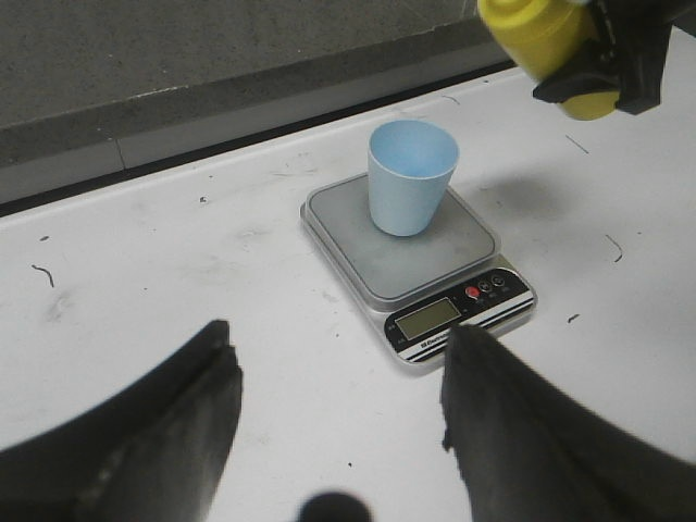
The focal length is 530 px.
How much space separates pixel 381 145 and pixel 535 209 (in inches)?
8.49

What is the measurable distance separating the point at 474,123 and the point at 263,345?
396 mm

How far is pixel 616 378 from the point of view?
44.0 cm

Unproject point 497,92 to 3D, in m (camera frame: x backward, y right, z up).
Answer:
(-0.716, 0.199, 0.192)

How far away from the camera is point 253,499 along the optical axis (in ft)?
1.188

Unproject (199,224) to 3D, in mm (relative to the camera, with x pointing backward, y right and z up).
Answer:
(-525, -147, 12)

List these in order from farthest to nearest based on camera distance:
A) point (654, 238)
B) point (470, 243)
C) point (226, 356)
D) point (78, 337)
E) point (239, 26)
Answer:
point (239, 26), point (654, 238), point (470, 243), point (78, 337), point (226, 356)

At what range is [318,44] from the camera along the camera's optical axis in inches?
22.99

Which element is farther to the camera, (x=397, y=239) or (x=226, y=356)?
(x=397, y=239)

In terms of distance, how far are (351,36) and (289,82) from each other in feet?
0.302

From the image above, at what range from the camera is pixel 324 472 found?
377 millimetres

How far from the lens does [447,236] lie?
1.591 feet

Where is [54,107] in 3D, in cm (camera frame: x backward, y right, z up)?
(-47.9, -26.2, 11.5)

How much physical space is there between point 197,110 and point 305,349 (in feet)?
0.885

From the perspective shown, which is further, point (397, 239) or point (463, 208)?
point (463, 208)

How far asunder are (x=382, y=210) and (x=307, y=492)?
0.736ft

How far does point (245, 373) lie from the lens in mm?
422

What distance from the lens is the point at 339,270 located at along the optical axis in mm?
471

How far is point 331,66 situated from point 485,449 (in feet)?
1.779

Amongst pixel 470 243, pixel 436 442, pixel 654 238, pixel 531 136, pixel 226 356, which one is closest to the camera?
pixel 226 356

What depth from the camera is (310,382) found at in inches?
16.56

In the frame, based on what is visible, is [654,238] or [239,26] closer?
[654,238]

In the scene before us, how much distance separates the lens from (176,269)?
19.17 inches
